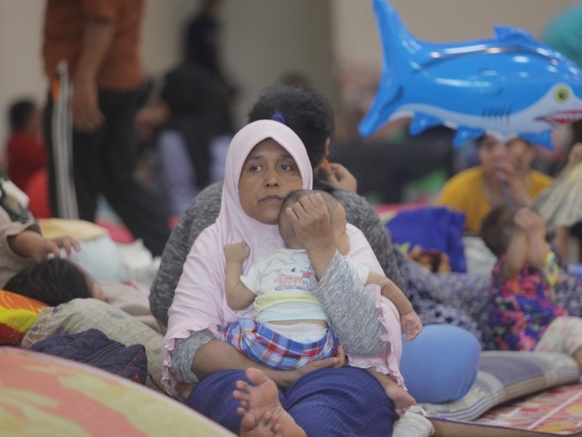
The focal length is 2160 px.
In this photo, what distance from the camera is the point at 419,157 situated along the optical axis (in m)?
12.3

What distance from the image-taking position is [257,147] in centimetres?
453

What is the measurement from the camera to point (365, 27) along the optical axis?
1565 centimetres

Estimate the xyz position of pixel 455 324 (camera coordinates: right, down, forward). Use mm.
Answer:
(434, 278, 5666)

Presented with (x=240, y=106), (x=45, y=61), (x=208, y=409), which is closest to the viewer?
(x=208, y=409)

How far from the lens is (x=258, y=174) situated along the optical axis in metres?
4.51

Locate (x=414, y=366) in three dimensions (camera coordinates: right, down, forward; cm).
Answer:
(30, 36, 523)

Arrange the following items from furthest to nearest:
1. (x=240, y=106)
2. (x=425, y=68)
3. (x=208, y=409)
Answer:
(x=240, y=106) > (x=425, y=68) > (x=208, y=409)

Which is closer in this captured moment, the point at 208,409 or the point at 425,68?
the point at 208,409

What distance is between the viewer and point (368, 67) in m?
15.7

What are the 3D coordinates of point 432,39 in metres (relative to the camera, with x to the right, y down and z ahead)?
(0.99, -1.25, 15.10)

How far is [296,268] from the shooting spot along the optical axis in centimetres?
429

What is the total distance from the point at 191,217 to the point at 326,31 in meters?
15.0

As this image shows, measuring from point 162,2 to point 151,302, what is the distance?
1370cm

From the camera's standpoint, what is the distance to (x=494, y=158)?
801 cm

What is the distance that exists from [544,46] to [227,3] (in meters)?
14.3

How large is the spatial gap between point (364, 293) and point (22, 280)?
4.65ft

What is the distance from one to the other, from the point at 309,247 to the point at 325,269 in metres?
0.07

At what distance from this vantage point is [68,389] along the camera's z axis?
3.15 m

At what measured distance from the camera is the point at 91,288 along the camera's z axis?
17.7 ft

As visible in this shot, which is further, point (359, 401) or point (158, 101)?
point (158, 101)

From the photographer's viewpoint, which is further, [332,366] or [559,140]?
[559,140]

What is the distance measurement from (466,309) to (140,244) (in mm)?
2463
